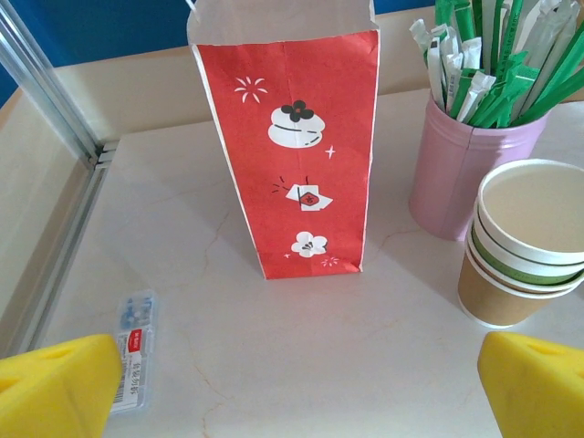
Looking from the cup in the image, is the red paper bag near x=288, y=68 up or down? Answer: up
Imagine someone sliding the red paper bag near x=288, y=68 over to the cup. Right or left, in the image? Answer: right
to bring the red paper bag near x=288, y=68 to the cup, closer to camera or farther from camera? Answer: farther
